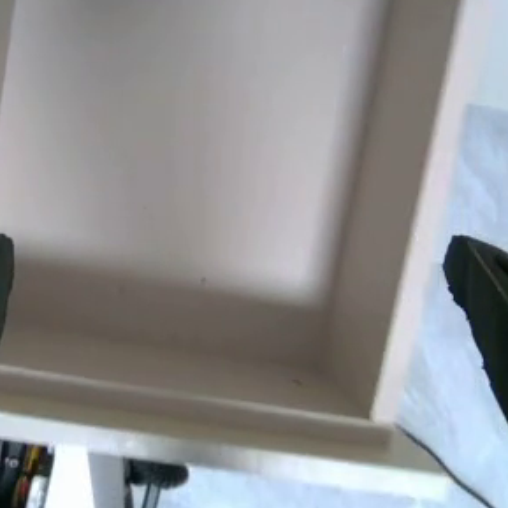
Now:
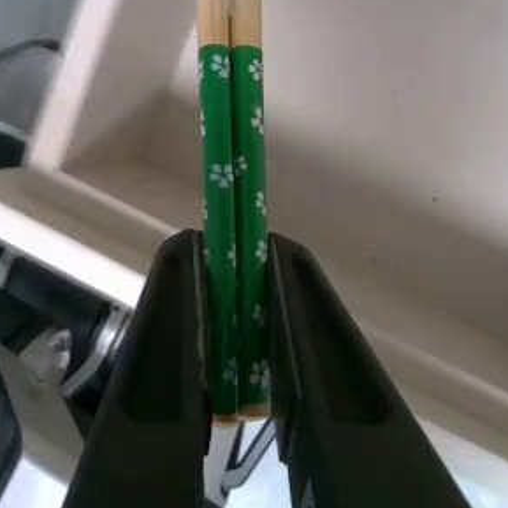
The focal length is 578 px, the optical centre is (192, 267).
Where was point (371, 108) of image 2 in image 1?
[140, 223]
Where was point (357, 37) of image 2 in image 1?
[114, 176]
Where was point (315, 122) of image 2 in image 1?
[102, 244]
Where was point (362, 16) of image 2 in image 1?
[113, 161]
